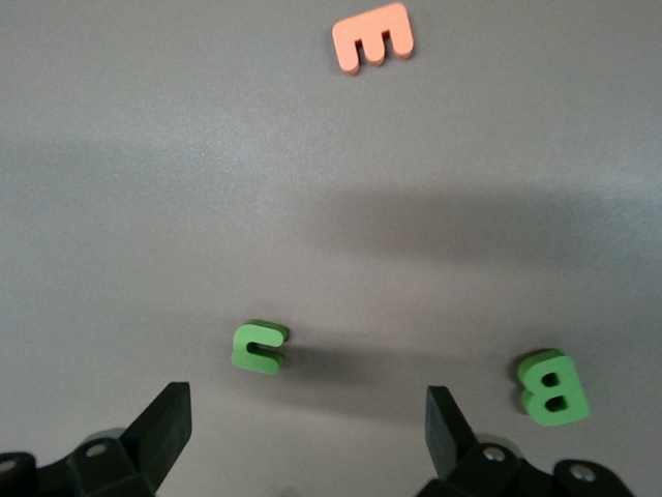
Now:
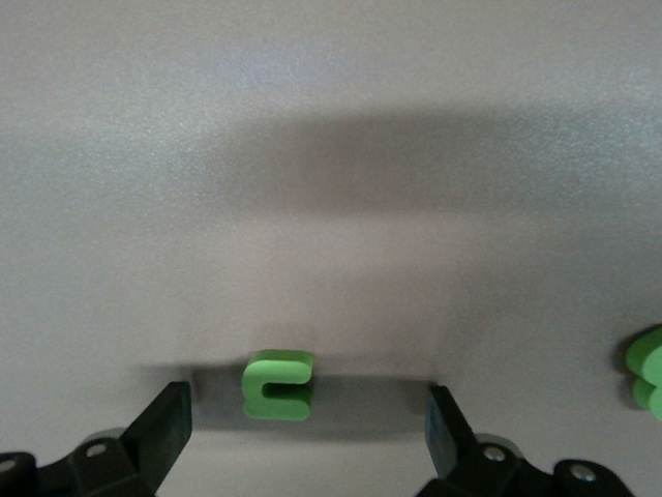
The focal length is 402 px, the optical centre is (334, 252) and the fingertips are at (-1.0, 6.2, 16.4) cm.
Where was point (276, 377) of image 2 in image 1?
[258, 338]
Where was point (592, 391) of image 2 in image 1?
[491, 395]
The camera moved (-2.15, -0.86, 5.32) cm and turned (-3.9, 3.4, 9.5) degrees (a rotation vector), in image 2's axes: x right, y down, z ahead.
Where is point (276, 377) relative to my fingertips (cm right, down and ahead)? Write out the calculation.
Same point in image 1: (258, 338)
Lens distortion: small
Without the rotation = (258, 338) rotated by (3.9, -3.4, -9.5) degrees = (247, 324)
Parallax in y = 324 - 377 = -53 px
Pixels from centre = 324 - 252 = 72 px
Depth = (focal length * move down - pixels from centre * move ahead) / parallax = (402 * (-0.86) - 72 * 5.32) / (-53) = (-345.72 - 383.04) / (-53) = -728.76 / (-53) = 13.8 cm
Right of the camera = (x - centre x) * depth / focal length = (276 - 334) * 13.8 / 402 = -2.0 cm
Down from the camera = (y - centre y) * depth / focal length = (377 - 252) * 13.8 / 402 = 4.3 cm
Offset = (right, down, depth) - fingertips = (-2.0, 4.3, 13.8) - (-1.0, 6.2, 16.4) = (-1.0, -1.9, -2.6) cm
Would the fingertips close on that exact spot? no
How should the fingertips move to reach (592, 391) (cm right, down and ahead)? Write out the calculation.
Same point in image 1: (491, 395)
Lens distortion: small
Without the rotation = (491, 395) rotated by (3.9, -3.4, -9.5) degrees = (480, 338)
Parallax in x = 480 - 592 = -112 px
Pixels from centre = 480 - 334 = 146 px
Depth = (focal length * move right - pixels from centre * move ahead) / parallax = (402 * (-2.15) - 146 * 5.32) / (-112) = (-864.3 - 776.72) / (-112) = -1641.02 / (-112) = 14.7 cm
Right of the camera = (x - centre x) * depth / focal length = (592 - 334) * 14.7 / 402 = 9.4 cm
Down from the camera = (y - centre y) * depth / focal length = (391 - 252) * 14.7 / 402 = 5.1 cm
Offset = (right, down, depth) - fingertips = (9.4, 5.1, 14.7) - (-1.0, 6.2, 16.4) = (10.4, -1.1, -1.7) cm
Would the fingertips close on that exact spot? no
